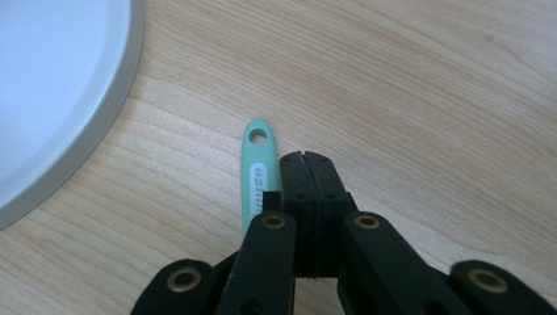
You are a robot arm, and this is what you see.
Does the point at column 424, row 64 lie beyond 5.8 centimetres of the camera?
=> Yes.
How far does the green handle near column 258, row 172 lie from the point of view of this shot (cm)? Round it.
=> 12 centimetres.
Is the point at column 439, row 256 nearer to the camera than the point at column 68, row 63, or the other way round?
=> The point at column 439, row 256.
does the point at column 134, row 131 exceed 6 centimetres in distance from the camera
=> Yes.
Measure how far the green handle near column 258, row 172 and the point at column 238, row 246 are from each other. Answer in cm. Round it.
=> 3 centimetres.
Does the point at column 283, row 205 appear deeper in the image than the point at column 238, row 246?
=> No.
